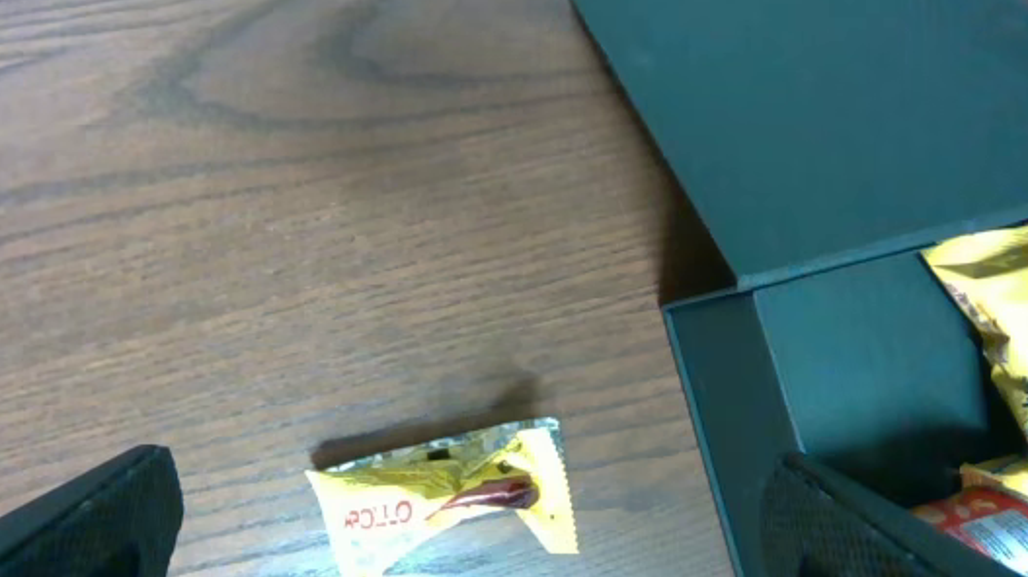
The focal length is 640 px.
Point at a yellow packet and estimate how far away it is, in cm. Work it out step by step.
Location: (406, 492)
Opposite edges: (327, 524), (565, 484)
Size in the image = √((565 - 327)² + (524 - 484)²) = 241 px
Real size ≈ 10.3 cm
Distance from the camera = focal length · real size / size in the image = 640 · 10.3 / 241 = 27.4 cm
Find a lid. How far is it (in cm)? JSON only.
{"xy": [857, 88], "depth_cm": 27.1}
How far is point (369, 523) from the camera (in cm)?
25.8
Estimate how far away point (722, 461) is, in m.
0.283
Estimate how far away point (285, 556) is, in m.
0.280
